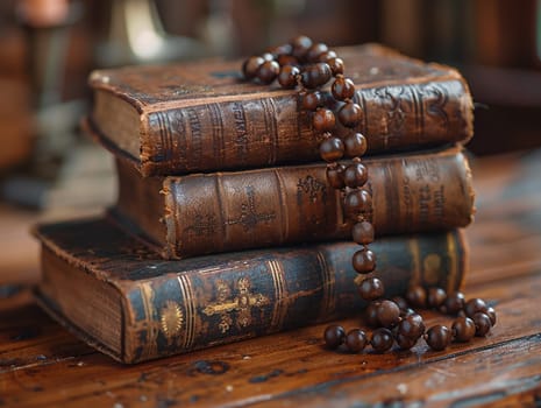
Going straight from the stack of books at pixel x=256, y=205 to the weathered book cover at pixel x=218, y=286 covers 42 mm.
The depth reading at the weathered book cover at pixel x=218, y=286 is 666 mm.
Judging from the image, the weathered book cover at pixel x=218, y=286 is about 197 mm long.
